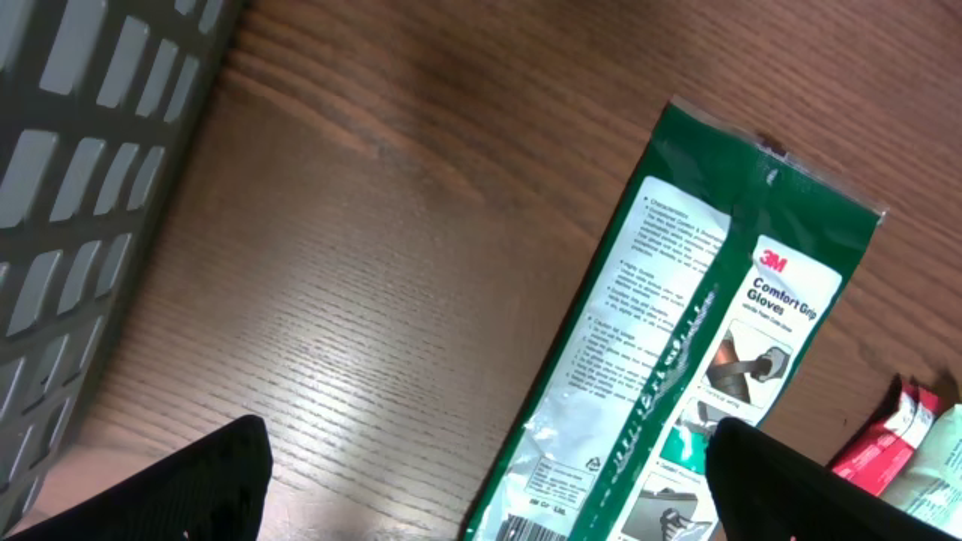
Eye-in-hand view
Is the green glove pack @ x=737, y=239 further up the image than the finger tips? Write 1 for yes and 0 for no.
1
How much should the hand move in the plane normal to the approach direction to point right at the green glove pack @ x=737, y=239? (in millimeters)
right 132 mm, then down 24 mm
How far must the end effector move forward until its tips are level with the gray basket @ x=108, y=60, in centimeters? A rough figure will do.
8 cm
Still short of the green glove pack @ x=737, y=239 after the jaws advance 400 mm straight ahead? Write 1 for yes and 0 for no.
0
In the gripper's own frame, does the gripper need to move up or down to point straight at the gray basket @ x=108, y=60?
up
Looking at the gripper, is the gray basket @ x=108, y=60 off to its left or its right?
left
